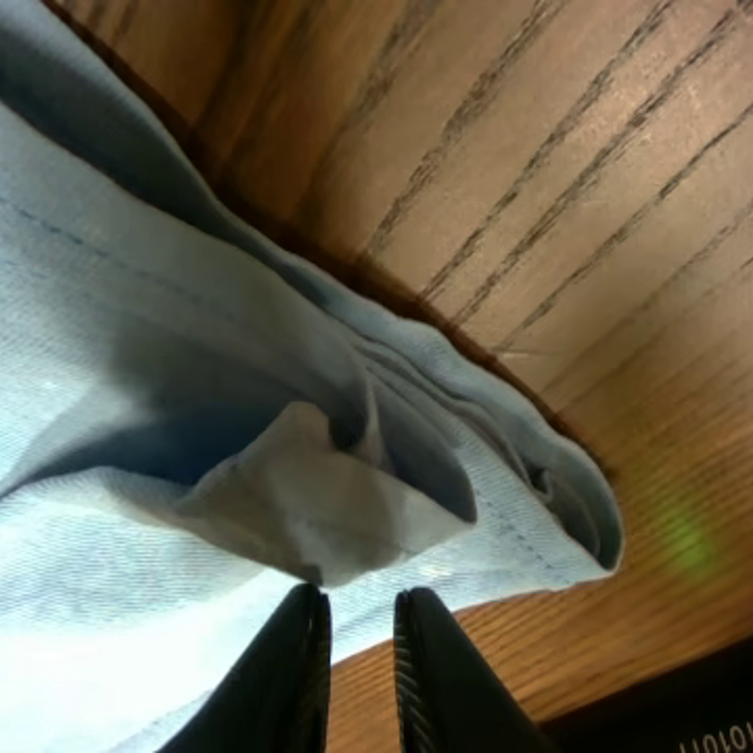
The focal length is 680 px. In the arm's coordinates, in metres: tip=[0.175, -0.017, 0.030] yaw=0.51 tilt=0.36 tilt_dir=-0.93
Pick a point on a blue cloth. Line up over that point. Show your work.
Blue cloth: at (61, 411)
Going straight down, the gripper lands at: (353, 485)
Offset right in the image ≈ -0.047 m
Offset up in the image ≈ 0.009 m
Image right, in the arm's axes = (cos(yaw), sin(yaw)) = (cos(0.51), sin(0.51)) = (0.873, 0.488)
Image up, in the arm's axes = (-sin(yaw), cos(yaw)) = (-0.488, 0.873)
Move = offset right × image right + offset up × image up = -0.047 × (0.873, 0.488) + 0.009 × (-0.488, 0.873) = (-0.045, -0.015) m
Goal = tip + move = (0.175, -0.017) + (-0.045, -0.015) = (0.130, -0.032) m
Length of the move = √((-0.045)² + (-0.015)²) = 0.047 m
Lined up before the move (within 0.02 m)? 0.047 ≥ 0.02, so no
